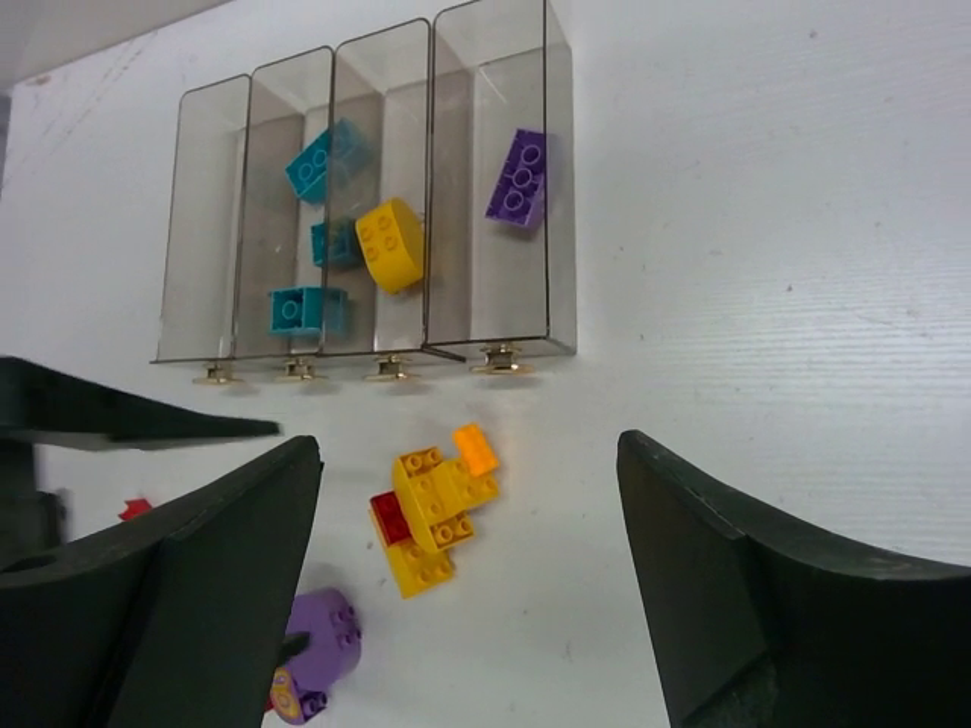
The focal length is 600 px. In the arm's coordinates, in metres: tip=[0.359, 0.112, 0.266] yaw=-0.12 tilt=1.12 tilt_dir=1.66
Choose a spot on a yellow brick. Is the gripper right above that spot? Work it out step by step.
Yellow brick: pixel (389, 231)
Going straight down, the gripper lands at: (642, 471)
Gap right in the image ~ -0.149 m
Gap up in the image ~ 0.164 m
Image right, in the arm's axes = (cos(yaw), sin(yaw)) = (cos(-0.12), sin(-0.12)) = (0.993, -0.120)
Image up, in the arm's axes = (-sin(yaw), cos(yaw)) = (0.120, 0.993)
Move = gap right * image right + gap up * image up = -0.149 * (0.993, -0.120) + 0.164 * (0.120, 0.993) = (-0.128, 0.181) m
New position = tip + move = (0.359, 0.112) + (-0.128, 0.181) = (0.231, 0.293) m
Length of the move = sqrt((-0.128)**2 + 0.181**2) = 0.222 m
Lined up (within 0.02 m)? 0.222 >= 0.02, so no
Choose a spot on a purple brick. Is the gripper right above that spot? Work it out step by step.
Purple brick: pixel (518, 203)
Going straight down, the gripper lands at: (642, 471)
Gap right in the image ~ -0.066 m
Gap up in the image ~ 0.178 m
Image right, in the arm's axes = (cos(yaw), sin(yaw)) = (cos(-0.12), sin(-0.12)) = (0.993, -0.120)
Image up, in the arm's axes = (-sin(yaw), cos(yaw)) = (0.120, 0.993)
Move = gap right * image right + gap up * image up = -0.066 * (0.993, -0.120) + 0.178 * (0.120, 0.993) = (-0.044, 0.185) m
New position = tip + move = (0.359, 0.112) + (-0.044, 0.185) = (0.315, 0.297) m
Length of the move = sqrt((-0.044)**2 + 0.185**2) = 0.190 m
Lined up (within 0.02 m)? 0.190 >= 0.02, so no
